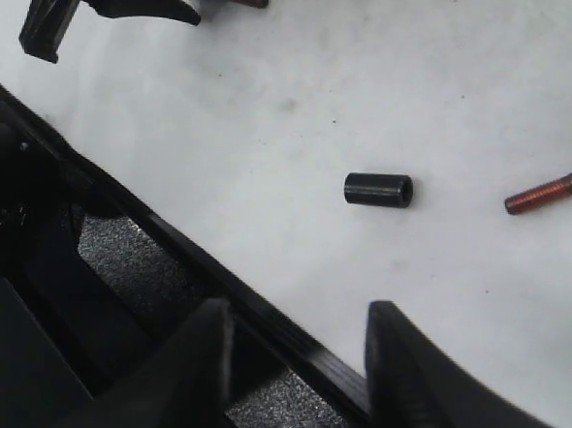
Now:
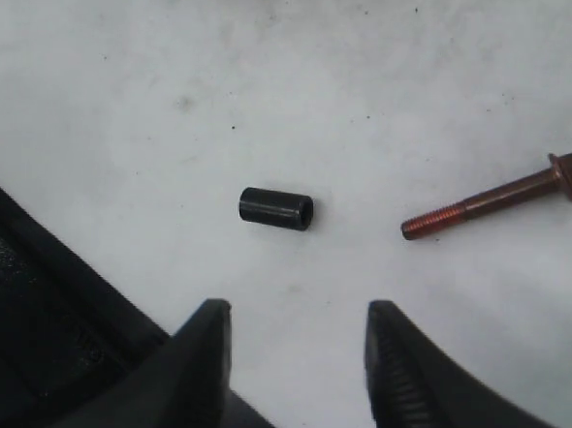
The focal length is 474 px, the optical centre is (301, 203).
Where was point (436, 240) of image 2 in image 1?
[539, 208]
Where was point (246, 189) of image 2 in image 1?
[349, 174]
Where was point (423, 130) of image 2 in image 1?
[518, 103]
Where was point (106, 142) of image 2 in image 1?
[222, 146]
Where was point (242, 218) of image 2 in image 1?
[347, 200]
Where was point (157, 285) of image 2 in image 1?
[272, 268]
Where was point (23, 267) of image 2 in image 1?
[158, 259]
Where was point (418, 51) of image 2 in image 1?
[508, 31]
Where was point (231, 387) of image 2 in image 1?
[343, 359]
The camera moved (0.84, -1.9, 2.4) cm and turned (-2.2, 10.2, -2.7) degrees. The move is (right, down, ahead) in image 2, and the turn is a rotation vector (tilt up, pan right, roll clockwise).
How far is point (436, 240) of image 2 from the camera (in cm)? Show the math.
Same point in image 1: (539, 208)
Lens distortion: small
With the camera's turn undone = (539, 208) rotated by (2.2, -10.2, 2.7) degrees = (441, 199)
Shift in y = 199 − 240 = -41 px
Pixels from centre = 199 − 203 = -4 px
Depth = (focal length × move down − pixels from centre × move ahead) / shift = (474 × (-1.9) − (-4) × 2.4) / (-41) = (-900.6 − (-9.6)) / (-41) = -891 / (-41) = 21.7 cm
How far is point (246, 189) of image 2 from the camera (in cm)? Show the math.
Same point in image 1: (349, 174)
Lens distortion: small
With the camera's turn undone = (349, 174) rotated by (2.2, -10.2, 2.7) degrees = (266, 156)
Shift in y = 156 − 189 = -33 px
Pixels from centre = 156 − 203 = -47 px
Depth = (focal length × move down − pixels from centre × move ahead) / shift = (474 × (-1.9) − (-47) × 2.4) / (-33) = (-900.6 − (-112.8)) / (-33) = -787.8 / (-33) = 23.9 cm
